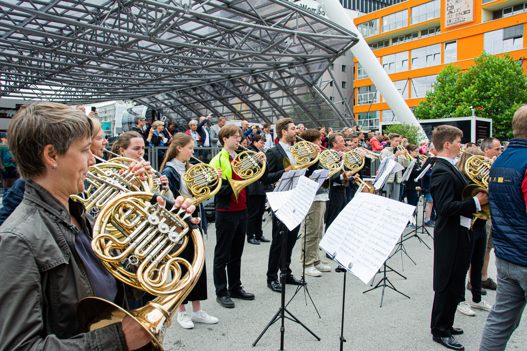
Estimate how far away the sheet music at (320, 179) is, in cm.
411.7
